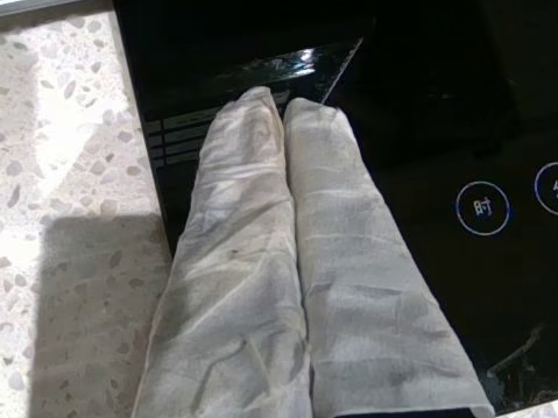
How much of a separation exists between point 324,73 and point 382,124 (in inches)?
0.69

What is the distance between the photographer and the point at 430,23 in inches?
7.17

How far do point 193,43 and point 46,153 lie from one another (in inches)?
1.66

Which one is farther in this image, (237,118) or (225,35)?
(225,35)

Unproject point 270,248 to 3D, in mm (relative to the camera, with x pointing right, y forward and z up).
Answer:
(-1, 94, -5)

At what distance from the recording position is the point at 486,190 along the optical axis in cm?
17.7

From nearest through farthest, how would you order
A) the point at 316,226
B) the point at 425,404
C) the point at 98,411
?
the point at 425,404
the point at 316,226
the point at 98,411

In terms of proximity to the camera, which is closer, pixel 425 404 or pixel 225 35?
pixel 425 404

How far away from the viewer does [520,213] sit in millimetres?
178

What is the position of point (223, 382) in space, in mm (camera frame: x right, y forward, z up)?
(-6, 79, -18)

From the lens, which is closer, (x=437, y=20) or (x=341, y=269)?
(x=341, y=269)

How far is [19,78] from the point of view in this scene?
0.558 feet

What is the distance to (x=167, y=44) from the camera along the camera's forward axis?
0.17 meters

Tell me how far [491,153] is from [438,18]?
34 millimetres

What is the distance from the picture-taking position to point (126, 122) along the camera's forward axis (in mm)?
172

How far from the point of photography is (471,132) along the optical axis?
0.18 meters

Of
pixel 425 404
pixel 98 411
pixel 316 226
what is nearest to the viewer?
pixel 425 404

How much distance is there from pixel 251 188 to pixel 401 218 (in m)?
0.07

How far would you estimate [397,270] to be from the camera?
0.09m

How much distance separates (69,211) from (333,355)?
0.332 feet

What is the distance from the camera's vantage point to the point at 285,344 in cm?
8.3

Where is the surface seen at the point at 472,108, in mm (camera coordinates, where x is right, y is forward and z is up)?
(44, 180, 23)

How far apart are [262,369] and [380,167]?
0.330 feet
